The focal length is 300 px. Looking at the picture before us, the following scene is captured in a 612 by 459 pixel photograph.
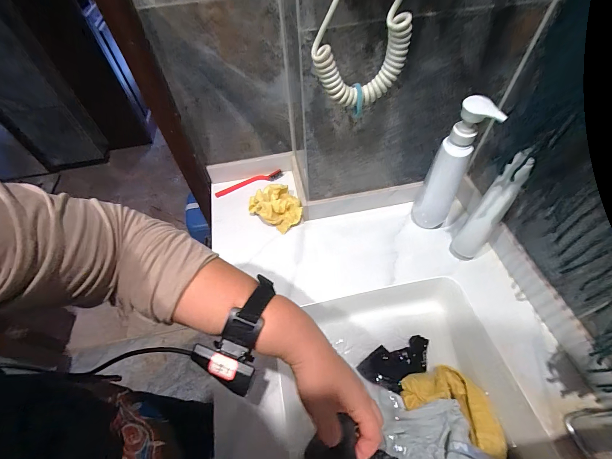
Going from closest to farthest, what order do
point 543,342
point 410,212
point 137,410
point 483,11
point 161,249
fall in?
1. point 161,249
2. point 137,410
3. point 483,11
4. point 543,342
5. point 410,212

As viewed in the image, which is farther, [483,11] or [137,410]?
[483,11]

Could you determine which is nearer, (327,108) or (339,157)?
(327,108)

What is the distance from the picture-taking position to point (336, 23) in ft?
1.166

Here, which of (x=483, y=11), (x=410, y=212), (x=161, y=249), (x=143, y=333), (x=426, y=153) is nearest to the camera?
(x=161, y=249)

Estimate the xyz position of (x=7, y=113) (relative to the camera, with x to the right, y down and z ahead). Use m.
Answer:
(-1.547, -0.602, 1.531)

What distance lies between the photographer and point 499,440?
0.430 metres

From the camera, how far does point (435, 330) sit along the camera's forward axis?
538 mm

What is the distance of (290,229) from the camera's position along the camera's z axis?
61.8 cm

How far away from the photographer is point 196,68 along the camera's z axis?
1.677ft

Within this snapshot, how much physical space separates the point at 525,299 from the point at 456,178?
0.783 ft

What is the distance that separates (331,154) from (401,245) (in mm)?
228

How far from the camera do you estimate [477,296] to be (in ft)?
1.712

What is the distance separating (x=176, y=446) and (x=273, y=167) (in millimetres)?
547

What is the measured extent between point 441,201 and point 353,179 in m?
0.168

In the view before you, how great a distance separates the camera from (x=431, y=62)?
1.401 feet

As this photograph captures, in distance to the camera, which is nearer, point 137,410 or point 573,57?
point 137,410

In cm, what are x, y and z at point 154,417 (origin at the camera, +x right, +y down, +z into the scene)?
(-18.0, 22.3, 35.1)

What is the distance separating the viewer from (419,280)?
541 millimetres

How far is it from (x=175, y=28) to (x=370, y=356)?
63.9cm

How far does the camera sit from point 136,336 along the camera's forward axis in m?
1.284

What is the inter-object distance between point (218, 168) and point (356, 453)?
0.592 meters

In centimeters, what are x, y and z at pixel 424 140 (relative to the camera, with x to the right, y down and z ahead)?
(21.6, -16.2, 54.2)
